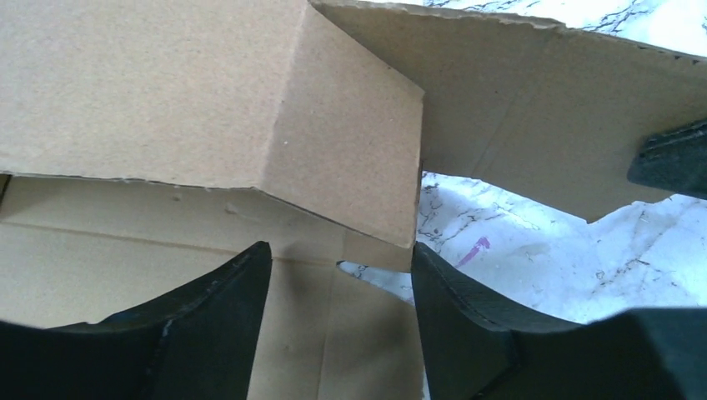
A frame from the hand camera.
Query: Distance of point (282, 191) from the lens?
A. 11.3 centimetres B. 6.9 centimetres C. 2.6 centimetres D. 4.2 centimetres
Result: B
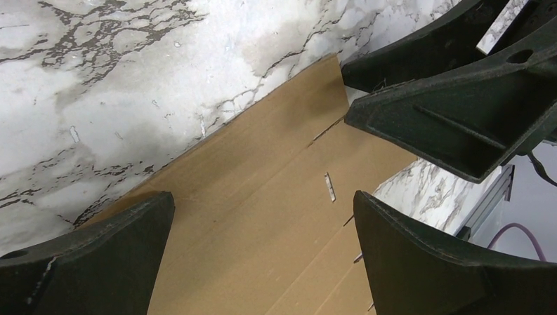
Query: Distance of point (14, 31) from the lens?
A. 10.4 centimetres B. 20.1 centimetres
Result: A
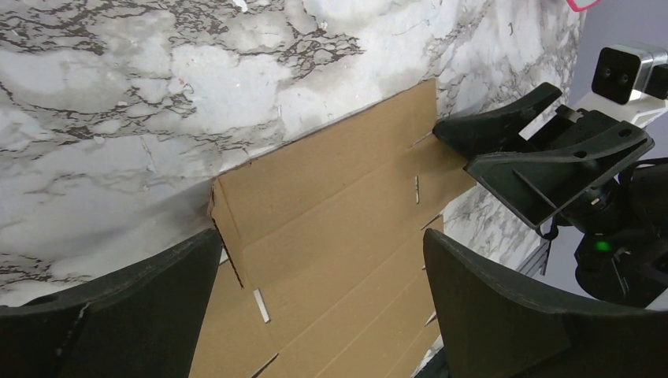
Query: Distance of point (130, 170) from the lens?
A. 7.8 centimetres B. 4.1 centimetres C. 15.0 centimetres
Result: C
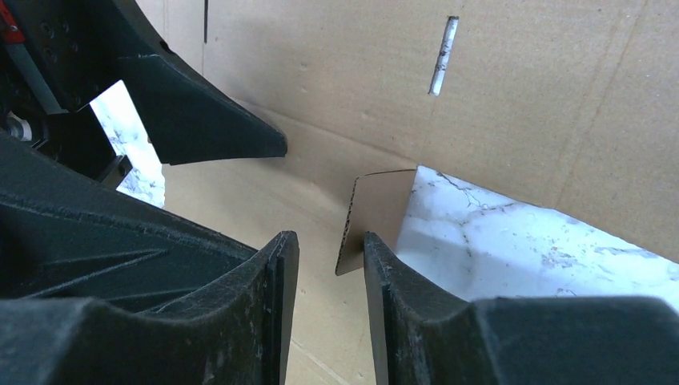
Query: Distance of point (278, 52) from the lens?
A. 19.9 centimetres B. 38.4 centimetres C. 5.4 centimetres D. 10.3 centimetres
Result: A
